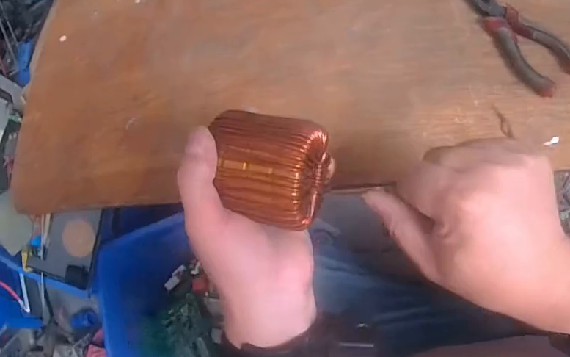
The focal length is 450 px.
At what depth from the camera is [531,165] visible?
0.661 feet

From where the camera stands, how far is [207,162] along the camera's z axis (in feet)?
0.79

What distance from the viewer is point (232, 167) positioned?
9.77 inches

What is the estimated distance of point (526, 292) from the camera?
7.78 inches

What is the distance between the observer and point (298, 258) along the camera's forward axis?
0.27m

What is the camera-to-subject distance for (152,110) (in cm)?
51.3

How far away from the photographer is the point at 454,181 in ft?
0.65

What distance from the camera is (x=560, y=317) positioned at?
0.20 m

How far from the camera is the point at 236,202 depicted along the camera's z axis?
0.25m
